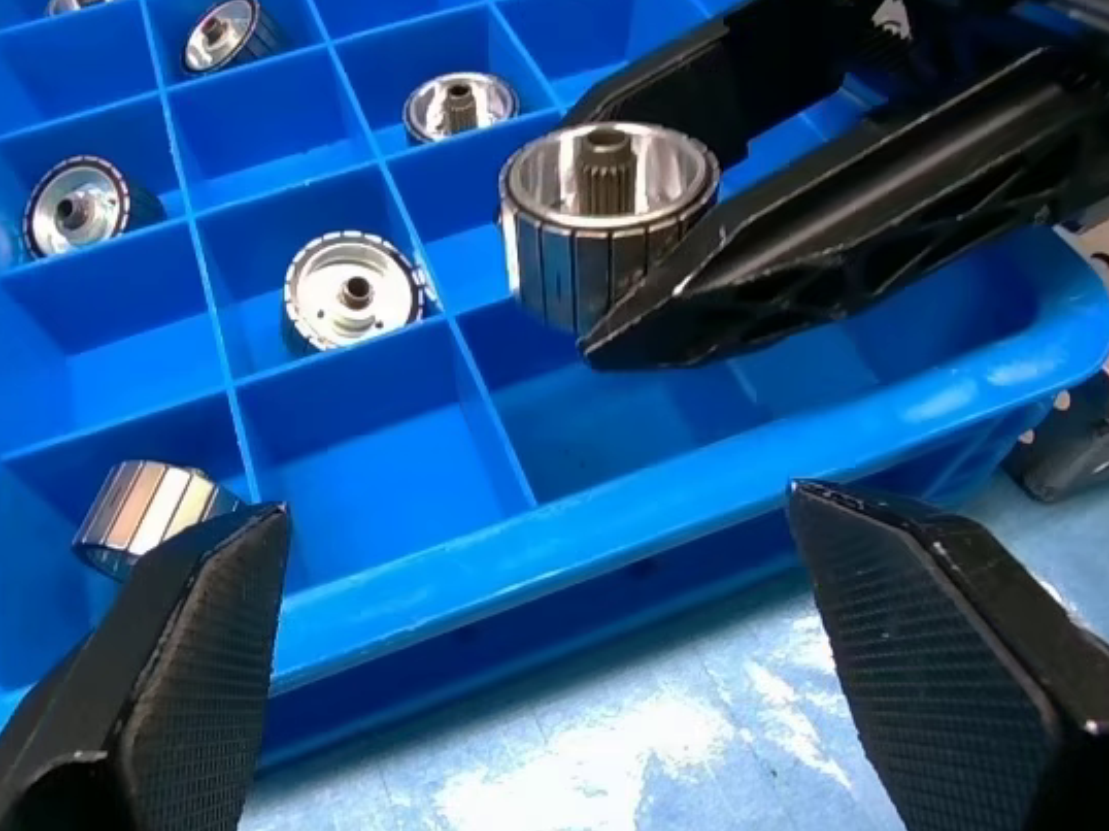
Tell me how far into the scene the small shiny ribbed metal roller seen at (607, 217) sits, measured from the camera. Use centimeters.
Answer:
It's about 13.8cm away.
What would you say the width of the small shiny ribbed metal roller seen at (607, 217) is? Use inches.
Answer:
Something like 1.6in.
